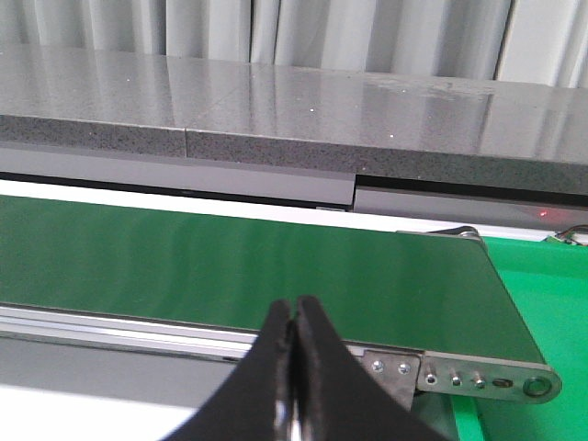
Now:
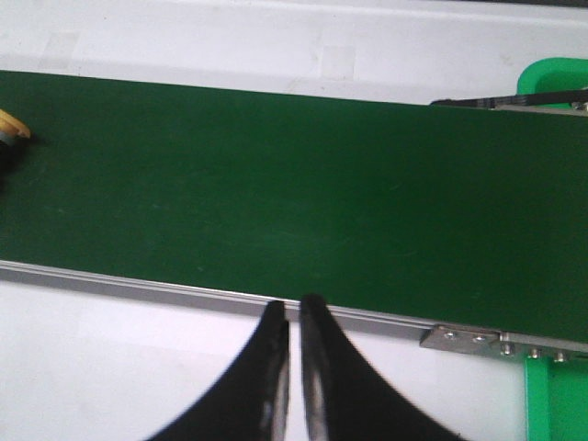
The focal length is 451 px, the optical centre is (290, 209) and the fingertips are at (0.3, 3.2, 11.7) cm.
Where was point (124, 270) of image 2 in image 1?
[60, 304]
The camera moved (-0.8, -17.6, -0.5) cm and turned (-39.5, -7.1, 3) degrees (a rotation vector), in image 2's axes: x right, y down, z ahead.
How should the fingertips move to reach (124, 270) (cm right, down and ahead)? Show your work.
In image 1: (60, 304)
Lens distortion: small
Without the rotation = (60, 304) rotated by (39.5, 7.1, -3) degrees = (108, -11)
Disparity in y = -11 − 270 = -281 px
Pixels from centre = -11 − 209 = -220 px
Depth = (focal length × move down − pixels from centre × move ahead) ÷ disparity = (451 × (-17.6) − (-220) × (-0.5)) ÷ (-281) = (-7937.6 − 110) ÷ (-281) = -8047.6 ÷ (-281) = 28.6 cm
Right of the camera = (x − centre x) × depth ÷ focal length = (124 − 290) × 28.6 ÷ 451 = -10.5 cm
Down from the camera = (y − centre y) × depth ÷ focal length = (270 − 209) × 28.6 ÷ 451 = 3.9 cm
Offset = (right, down, depth) − fingertips = (-10.5, 3.9, 28.6) − (0.3, 3.2, 11.7) = (-10.8, 0.7, 16.9) cm
Would closing now pinch that exact spot? no
